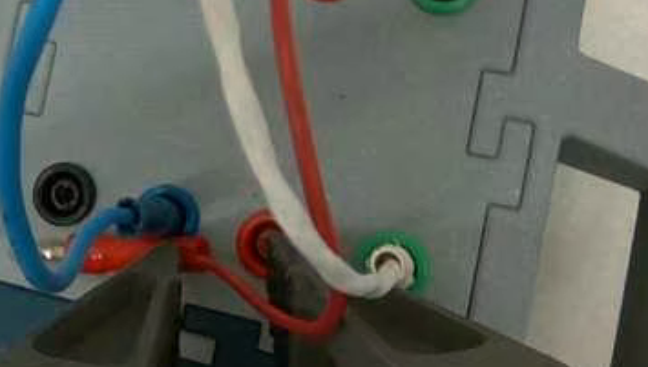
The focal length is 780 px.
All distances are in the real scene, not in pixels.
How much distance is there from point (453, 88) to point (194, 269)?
62mm

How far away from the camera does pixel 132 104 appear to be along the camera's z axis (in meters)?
0.161

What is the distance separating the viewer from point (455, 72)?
156mm

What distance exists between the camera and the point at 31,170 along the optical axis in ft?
0.531

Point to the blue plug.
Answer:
[165,210]

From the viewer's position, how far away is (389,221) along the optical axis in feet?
0.511

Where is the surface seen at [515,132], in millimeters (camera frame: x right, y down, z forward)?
(35, -10, 155)

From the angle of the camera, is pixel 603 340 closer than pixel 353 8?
No

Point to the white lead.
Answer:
(232, 41)

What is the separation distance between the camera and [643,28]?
237 millimetres

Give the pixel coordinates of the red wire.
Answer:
(300, 115)

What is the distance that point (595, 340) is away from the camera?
0.236 metres

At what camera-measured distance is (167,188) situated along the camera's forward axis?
0.157 meters

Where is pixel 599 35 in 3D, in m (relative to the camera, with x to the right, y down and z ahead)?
(0.078, -0.043, 0.238)

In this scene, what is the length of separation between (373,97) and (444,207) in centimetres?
2.5

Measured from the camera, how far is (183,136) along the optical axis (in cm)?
16.0

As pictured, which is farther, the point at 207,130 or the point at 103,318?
the point at 207,130

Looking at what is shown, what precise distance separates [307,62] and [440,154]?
3.2 centimetres

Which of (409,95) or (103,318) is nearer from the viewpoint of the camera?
(103,318)

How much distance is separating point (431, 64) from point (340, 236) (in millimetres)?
38
